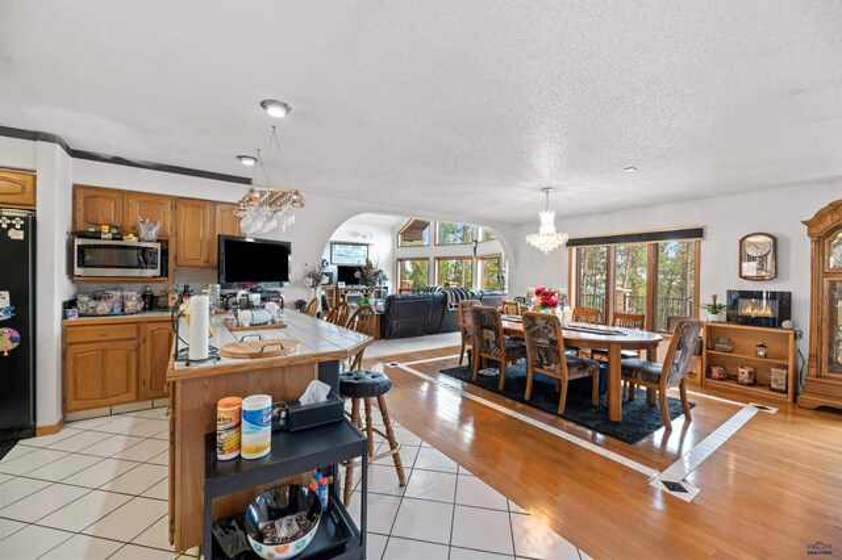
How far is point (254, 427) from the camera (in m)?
1.29
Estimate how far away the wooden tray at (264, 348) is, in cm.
160.9
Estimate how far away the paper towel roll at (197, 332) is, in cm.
148.5
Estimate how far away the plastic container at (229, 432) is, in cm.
129.7
